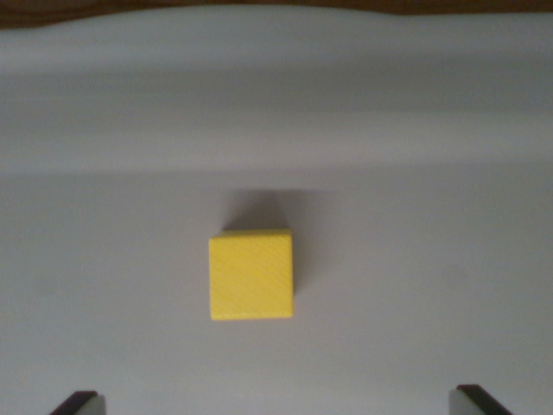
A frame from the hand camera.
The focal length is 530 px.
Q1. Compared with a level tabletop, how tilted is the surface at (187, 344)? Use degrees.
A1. 0 degrees

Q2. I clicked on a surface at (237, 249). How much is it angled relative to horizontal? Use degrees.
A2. 5 degrees

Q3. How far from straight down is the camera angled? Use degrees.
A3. 3 degrees

